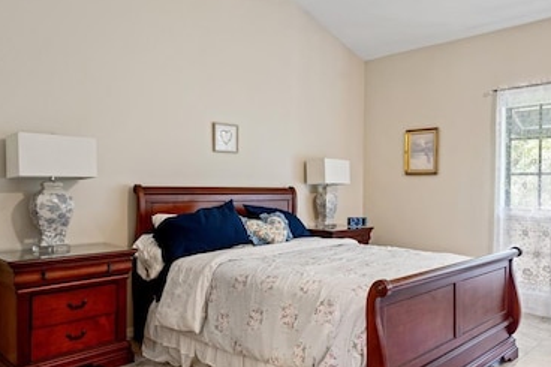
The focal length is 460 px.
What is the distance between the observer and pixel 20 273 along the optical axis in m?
2.71

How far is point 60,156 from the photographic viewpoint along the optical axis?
9.76 feet

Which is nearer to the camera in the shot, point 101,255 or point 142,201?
point 101,255

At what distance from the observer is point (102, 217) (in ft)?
11.6

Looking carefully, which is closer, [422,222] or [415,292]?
[415,292]

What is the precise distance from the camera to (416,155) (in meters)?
4.89

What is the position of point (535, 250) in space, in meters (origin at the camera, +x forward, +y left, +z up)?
(3.91, -2.38, -0.62)

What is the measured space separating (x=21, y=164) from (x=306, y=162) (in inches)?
106

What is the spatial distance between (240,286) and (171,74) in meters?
2.06

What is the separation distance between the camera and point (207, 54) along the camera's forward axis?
4.09 m

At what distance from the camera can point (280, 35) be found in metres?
4.62

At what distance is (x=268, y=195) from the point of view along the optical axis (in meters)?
4.41

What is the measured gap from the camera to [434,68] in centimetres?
475

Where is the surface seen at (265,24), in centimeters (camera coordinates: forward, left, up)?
(450, 7, 154)

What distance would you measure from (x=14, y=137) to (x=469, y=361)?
9.85 ft

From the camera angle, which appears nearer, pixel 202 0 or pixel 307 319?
pixel 307 319

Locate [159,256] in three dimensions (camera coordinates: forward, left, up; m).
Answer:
(3.26, 0.78, -0.51)

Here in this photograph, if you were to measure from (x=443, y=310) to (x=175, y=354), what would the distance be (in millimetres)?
1782

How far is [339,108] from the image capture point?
5.22 metres

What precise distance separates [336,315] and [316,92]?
3338mm

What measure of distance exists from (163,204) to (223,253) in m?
0.94

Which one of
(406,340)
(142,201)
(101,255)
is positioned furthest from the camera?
(142,201)

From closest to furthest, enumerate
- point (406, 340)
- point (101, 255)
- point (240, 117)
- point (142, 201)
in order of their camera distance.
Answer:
point (406, 340)
point (101, 255)
point (142, 201)
point (240, 117)
